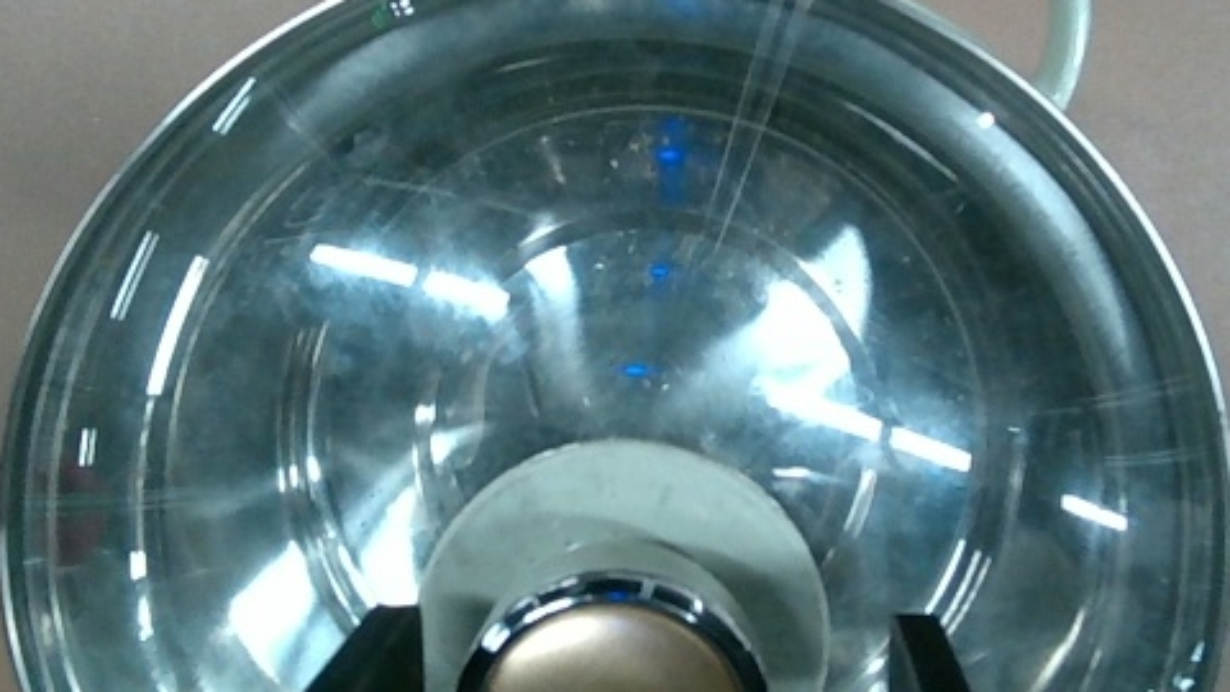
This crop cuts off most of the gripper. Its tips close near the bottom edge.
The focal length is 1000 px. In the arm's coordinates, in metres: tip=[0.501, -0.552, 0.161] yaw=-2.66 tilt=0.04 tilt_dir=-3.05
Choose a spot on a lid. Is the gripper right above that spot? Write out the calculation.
Lid: at (541, 198)
Spot straight below the gripper: (655, 681)
Offset right in the image ≈ -0.027 m
Offset up in the image ≈ 0.081 m
Image right, in the arm's axes = (cos(yaw), sin(yaw)) = (cos(-2.66), sin(-2.66)) = (-0.886, -0.463)
Image up, in the arm's axes = (-sin(yaw), cos(yaw)) = (0.463, -0.886)
Move = offset right × image right + offset up × image up = -0.027 × (-0.886, -0.463) + 0.081 × (0.463, -0.886) = (0.061, -0.059) m
Target = tip + move = (0.501, -0.552) + (0.061, -0.059) = (0.562, -0.611) m
Length of the move = √(0.061² + (-0.059)²) = 0.085 m
Lined up (within 0.02 m)? 0.085 ≥ 0.02, so no
